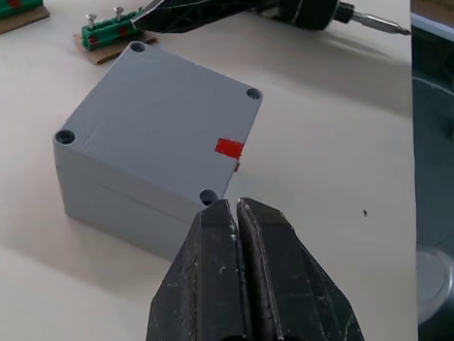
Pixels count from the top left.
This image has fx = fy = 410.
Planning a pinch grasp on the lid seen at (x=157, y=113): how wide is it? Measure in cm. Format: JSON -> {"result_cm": 7.0}
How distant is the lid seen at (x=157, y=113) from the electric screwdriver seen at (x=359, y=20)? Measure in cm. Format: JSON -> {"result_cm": 23.3}
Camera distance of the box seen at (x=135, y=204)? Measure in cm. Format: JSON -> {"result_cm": 17.2}
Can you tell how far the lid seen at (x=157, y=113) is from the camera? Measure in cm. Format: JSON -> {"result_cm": 17.9}
